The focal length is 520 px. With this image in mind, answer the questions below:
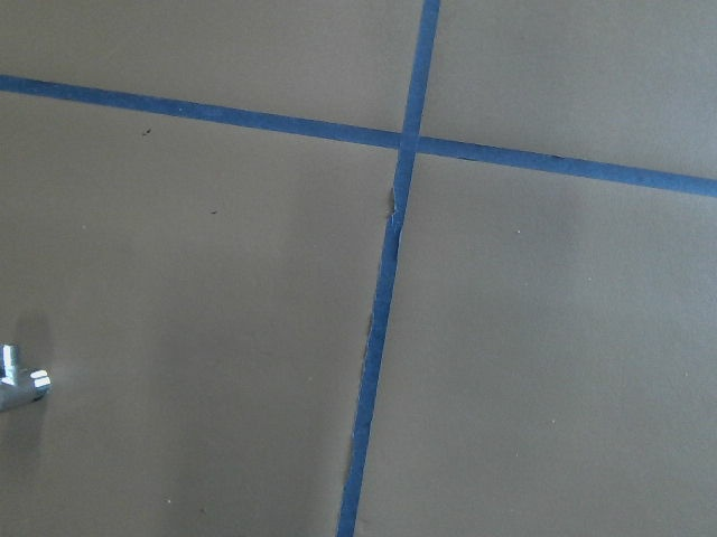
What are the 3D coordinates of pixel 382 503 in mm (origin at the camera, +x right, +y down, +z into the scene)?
(13, 140, 304)

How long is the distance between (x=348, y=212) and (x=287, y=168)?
4.6 cm

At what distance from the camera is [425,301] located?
1.011 feet

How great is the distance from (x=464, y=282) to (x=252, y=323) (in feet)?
0.423

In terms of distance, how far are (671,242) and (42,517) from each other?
1.347 ft

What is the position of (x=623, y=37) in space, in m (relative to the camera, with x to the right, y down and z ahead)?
(0.158, -0.138, 0.310)

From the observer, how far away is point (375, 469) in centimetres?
30.5

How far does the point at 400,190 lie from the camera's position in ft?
1.020

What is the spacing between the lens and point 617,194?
307mm

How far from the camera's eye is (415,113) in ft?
1.025

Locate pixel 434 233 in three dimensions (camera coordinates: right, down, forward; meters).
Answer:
(0.044, -0.020, 0.310)

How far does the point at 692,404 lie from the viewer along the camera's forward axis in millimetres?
301

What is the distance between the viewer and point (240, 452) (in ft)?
1.011

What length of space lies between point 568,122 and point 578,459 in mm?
199

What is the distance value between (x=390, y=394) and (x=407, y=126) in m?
0.161

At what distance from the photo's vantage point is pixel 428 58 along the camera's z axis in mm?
313

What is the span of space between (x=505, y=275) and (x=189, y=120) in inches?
8.39

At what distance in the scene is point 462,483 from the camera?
303 millimetres
